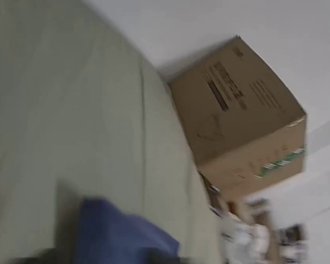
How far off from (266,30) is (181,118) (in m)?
0.74

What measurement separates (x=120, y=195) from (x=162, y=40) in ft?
3.14

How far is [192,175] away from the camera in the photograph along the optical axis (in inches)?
30.67

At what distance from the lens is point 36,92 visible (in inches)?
10.44

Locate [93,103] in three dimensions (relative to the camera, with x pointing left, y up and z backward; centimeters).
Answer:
(12.7, 5.3, -38.8)

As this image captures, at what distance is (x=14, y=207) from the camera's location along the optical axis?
16.0 cm

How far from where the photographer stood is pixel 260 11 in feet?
3.49

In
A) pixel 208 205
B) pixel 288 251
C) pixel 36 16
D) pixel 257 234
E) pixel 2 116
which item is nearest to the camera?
pixel 2 116

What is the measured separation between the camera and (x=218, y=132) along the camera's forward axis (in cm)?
93.6

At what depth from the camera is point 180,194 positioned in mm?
578

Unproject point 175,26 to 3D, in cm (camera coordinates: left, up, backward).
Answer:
(-7.7, 52.2, -105.6)

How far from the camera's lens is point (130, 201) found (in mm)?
342

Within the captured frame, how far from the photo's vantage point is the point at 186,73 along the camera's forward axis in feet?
4.05

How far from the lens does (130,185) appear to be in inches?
14.46

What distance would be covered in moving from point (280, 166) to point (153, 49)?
853 mm

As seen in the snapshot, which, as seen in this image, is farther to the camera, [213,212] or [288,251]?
[288,251]

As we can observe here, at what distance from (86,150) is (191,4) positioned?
0.97 metres

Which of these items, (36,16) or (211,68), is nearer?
(36,16)

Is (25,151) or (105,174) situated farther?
(105,174)

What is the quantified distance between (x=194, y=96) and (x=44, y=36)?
835 millimetres

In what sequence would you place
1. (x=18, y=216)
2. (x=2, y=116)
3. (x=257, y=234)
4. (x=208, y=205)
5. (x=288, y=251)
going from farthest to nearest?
(x=288, y=251), (x=257, y=234), (x=208, y=205), (x=2, y=116), (x=18, y=216)

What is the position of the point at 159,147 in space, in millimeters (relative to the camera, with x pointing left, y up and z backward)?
(13, -41, -588)

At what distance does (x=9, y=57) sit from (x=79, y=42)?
0.26 metres
